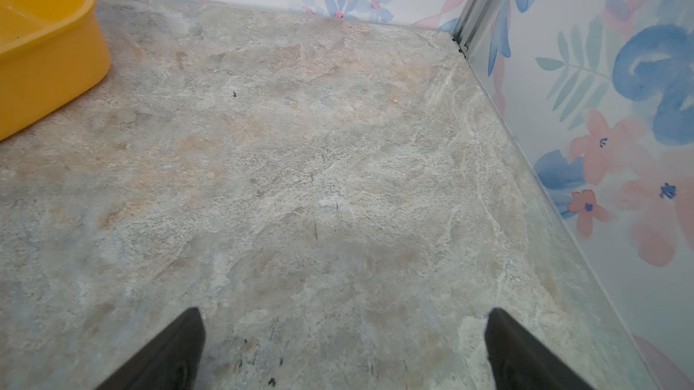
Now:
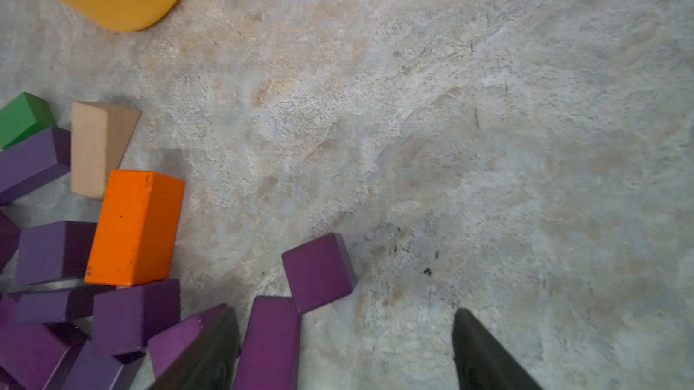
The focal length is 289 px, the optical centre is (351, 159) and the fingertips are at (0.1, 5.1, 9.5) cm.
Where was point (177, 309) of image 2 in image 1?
out of view
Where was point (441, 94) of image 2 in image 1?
[288, 212]
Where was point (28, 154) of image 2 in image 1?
out of view
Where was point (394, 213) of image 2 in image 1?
[242, 324]
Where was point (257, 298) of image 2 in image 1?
out of view
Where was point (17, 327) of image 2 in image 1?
out of view
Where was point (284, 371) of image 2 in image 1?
out of view
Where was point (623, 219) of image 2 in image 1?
[421, 302]
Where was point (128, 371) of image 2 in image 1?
out of view
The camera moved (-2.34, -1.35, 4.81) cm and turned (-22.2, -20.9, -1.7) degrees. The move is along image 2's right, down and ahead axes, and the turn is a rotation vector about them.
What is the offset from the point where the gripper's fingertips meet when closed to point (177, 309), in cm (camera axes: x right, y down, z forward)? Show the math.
Match in image 1: out of view, so can't triangulate
Depth: about 18.1 cm
Right of the camera: about -10.9 cm
Down from the camera: about 8.8 cm
Offset = (right, down, depth) - fingertips = (-10.9, 8.8, 18.1) - (0.1, 5.1, 9.5) = (-11.0, 3.7, 8.6) cm
If I closed now, would that point be between the fingertips? no
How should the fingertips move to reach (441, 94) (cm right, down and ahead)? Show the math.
Match in image 1: (288, 212)
Lens distortion: small
With the camera's turn undone = (288, 212) rotated by (22.2, 20.9, 1.7) degrees = (396, 97)
Disparity in x = 396 - 441 = -45 px
Pixels from centre = 396 - 351 = 45 px
Depth = (focal length * move right - pixels from centre * move ahead) / disparity = (289 * (-2.34) - 45 * 4.81) / (-45) = (-676.26 - 216.45) / (-45) = -892.71 / (-45) = 19.8 cm
Right of the camera: about 6.2 cm
Down from the camera: about -4.2 cm
Offset = (right, down, depth) - fingertips = (6.2, -4.2, 19.8) - (0.1, 5.1, 9.5) = (6.1, -9.3, 10.3) cm
If I closed now, would that point be between the fingertips? no
